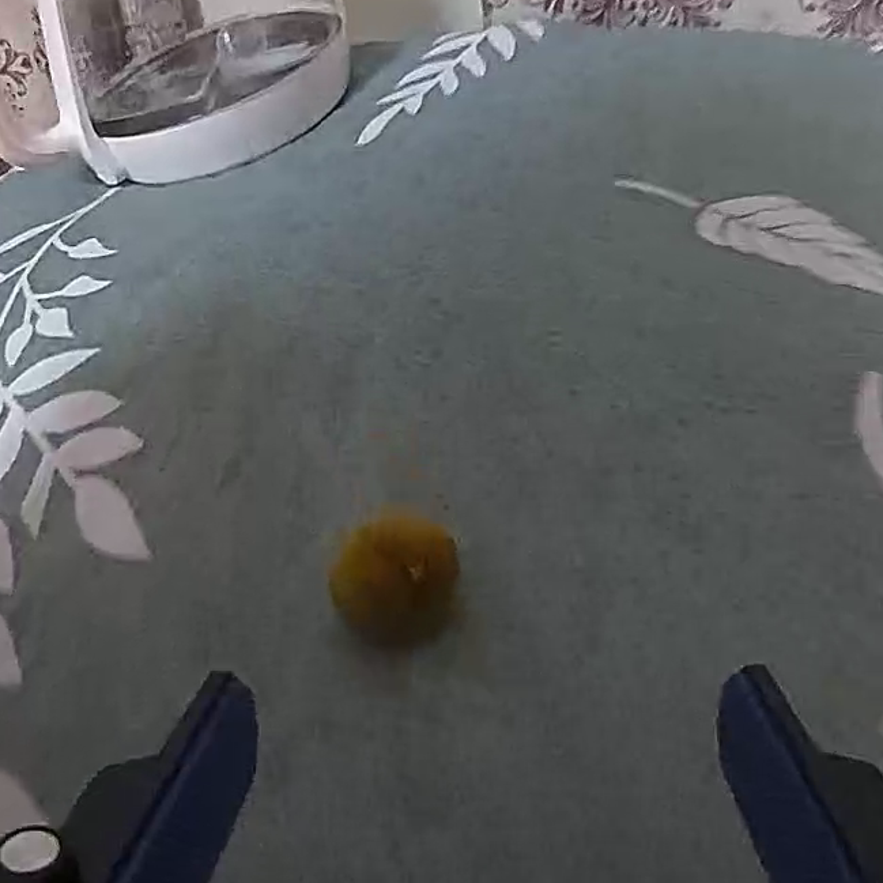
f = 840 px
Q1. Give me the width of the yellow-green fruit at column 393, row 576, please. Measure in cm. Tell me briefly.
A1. In reality, the yellow-green fruit at column 393, row 576 is 2.6 cm wide.

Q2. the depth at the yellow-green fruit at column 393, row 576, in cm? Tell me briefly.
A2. The z-distance from the camera to the yellow-green fruit at column 393, row 576 is 16.8 cm.

